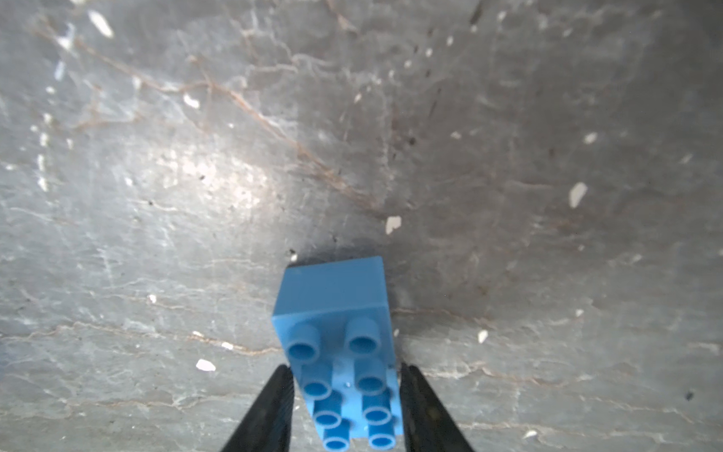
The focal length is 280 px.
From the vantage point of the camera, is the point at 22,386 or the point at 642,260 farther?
the point at 22,386

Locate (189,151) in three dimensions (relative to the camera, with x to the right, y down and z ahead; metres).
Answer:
(-0.045, -0.018, 0.072)

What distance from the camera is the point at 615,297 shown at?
102 millimetres

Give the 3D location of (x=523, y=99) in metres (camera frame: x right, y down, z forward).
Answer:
(0.038, -0.028, 0.068)

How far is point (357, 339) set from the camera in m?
0.079

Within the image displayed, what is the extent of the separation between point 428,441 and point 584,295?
7.4 cm

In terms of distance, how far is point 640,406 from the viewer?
0.138 meters

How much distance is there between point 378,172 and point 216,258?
0.058m

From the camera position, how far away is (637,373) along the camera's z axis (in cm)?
12.5

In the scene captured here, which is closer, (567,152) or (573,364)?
(567,152)

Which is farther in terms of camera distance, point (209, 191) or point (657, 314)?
point (657, 314)

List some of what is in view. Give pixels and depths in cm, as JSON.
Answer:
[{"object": "light blue long brick", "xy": [338, 330], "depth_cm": 7.8}]

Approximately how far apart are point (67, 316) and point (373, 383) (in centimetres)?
11.5

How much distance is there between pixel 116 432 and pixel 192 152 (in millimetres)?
163

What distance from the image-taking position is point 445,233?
0.087m

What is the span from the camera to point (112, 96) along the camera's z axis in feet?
0.212

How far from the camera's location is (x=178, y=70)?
0.062 m

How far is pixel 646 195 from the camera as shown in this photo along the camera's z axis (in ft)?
0.268
